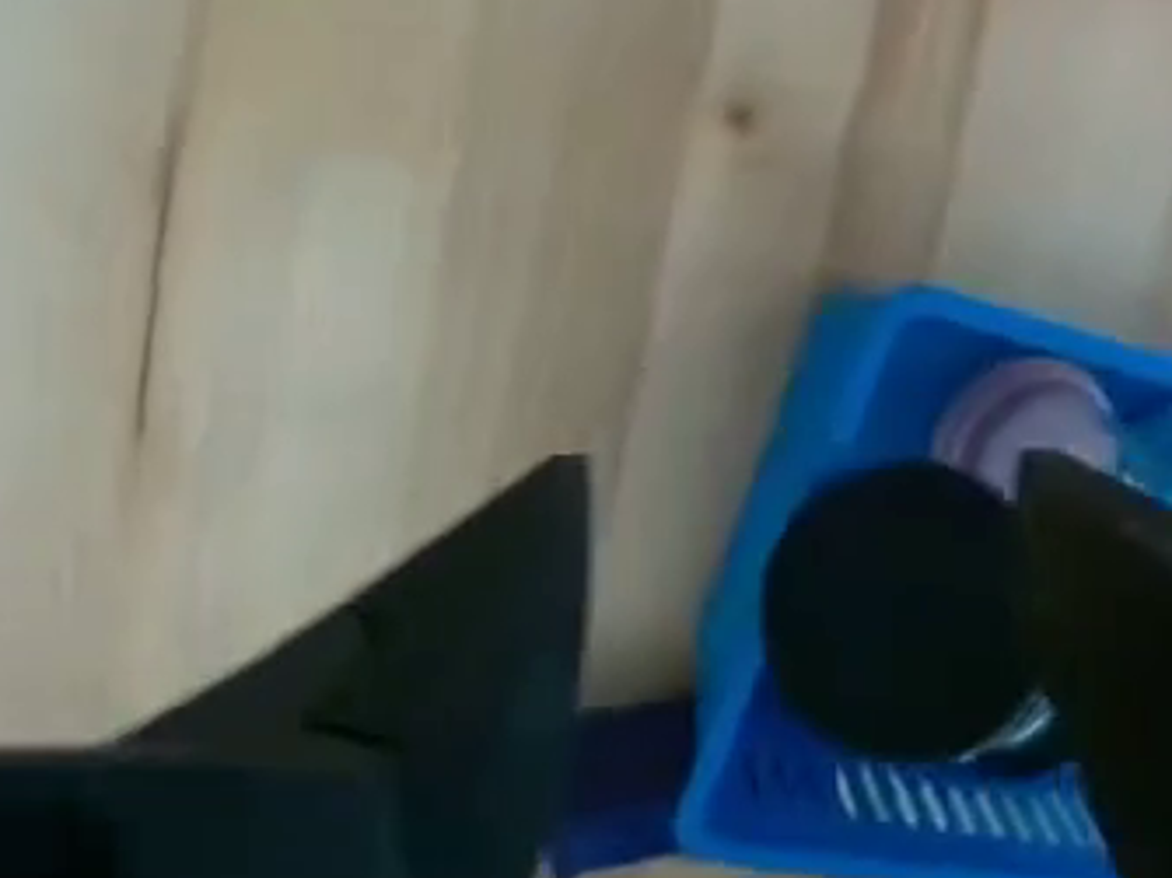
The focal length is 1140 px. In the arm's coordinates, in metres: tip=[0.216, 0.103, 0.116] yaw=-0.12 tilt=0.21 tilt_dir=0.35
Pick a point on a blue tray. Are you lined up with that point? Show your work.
Blue tray: pixel (799, 806)
Going straight down, the gripper lands at: (649, 241)
Gap right in the picture ≈ 0.022 m
Gap up in the picture ≈ -0.106 m
Picture right, in the arm's axes = (cos(yaw), sin(yaw)) = (cos(-0.12), sin(-0.12)) = (0.993, -0.120)
Picture up, in the arm's axes = (-sin(yaw), cos(yaw)) = (0.120, 0.993)
Move = gap right × picture right + gap up × picture up = 0.022 × (0.993, -0.120) + (-0.106) × (0.120, 0.993) = (0.009, -0.108) m
New position = tip + move = (0.216, 0.103) + (0.009, -0.108) = (0.225, -0.005) m
Distance to move = √(0.009² + (-0.108)²) = 0.108 m
Lined up (within 0.02 m)? 0.108 ≥ 0.02, so no
